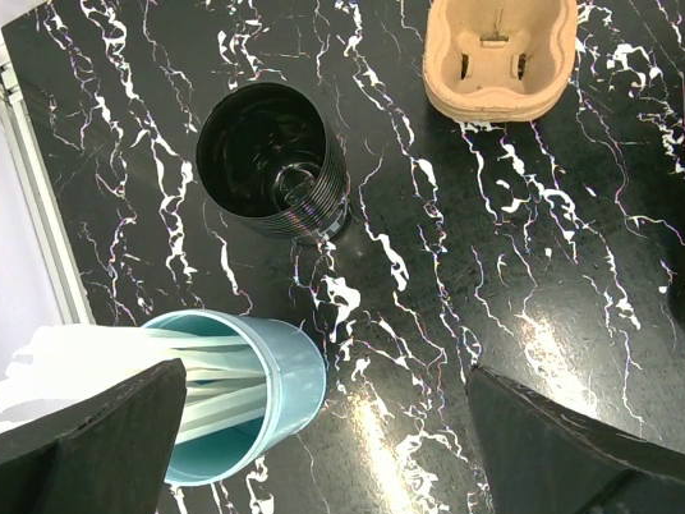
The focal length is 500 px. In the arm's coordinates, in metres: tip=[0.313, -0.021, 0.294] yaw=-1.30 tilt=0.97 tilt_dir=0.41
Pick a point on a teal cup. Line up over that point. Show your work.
Teal cup: pixel (292, 358)
Spot straight below the gripper: (392, 365)
Error right in the image ≈ -0.064 m
Error up in the image ≈ 0.005 m
Image right, in the arm's axes = (cos(yaw), sin(yaw)) = (cos(-1.30), sin(-1.30)) = (0.267, -0.964)
Image up, in the arm's axes = (-sin(yaw), cos(yaw)) = (0.964, 0.267)
Move = error right × image right + error up × image up = -0.064 × (0.267, -0.964) + 0.005 × (0.964, 0.267) = (-0.012, 0.063) m
Target = tip + move = (0.313, -0.021) + (-0.012, 0.063) = (0.301, 0.042) m
Distance to move = √((-0.012)² + 0.063²) = 0.064 m
Lined up already (within 0.02 m)? 0.064 ≥ 0.02, so no
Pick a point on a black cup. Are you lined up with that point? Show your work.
Black cup: pixel (271, 166)
Spot straight below the gripper: (392, 365)
Error right in the image ≈ -0.089 m
Error up in the image ≈ 0.154 m
Image right, in the arm's axes = (cos(yaw), sin(yaw)) = (cos(-1.30), sin(-1.30)) = (0.267, -0.964)
Image up, in the arm's axes = (-sin(yaw), cos(yaw)) = (0.964, 0.267)
Move = error right × image right + error up × image up = -0.089 × (0.267, -0.964) + 0.154 × (0.964, 0.267) = (0.125, 0.127) m
Target = tip + move = (0.313, -0.021) + (0.125, 0.127) = (0.438, 0.106) m
Distance to move = √(0.125² + 0.127²) = 0.178 m
Lined up (within 0.02 m)? 0.178 ≥ 0.02, so no
